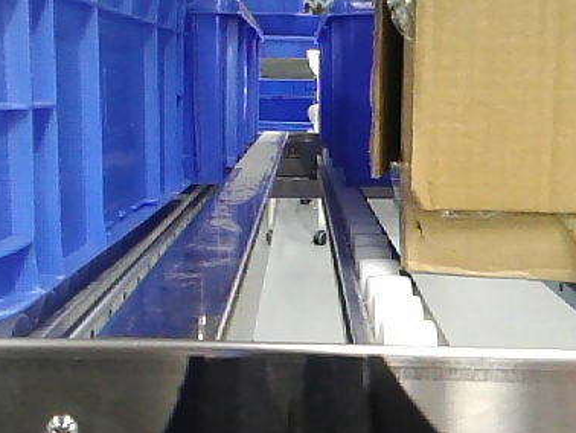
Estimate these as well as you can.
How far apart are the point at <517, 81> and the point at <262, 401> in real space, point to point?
31.0 centimeters.
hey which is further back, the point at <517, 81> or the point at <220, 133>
The point at <220, 133>.
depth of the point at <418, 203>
38.5 centimeters.
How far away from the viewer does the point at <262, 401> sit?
9.3 centimeters.
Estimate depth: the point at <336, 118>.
72.7 centimeters.
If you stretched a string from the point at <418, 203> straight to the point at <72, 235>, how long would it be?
17.6 centimeters.
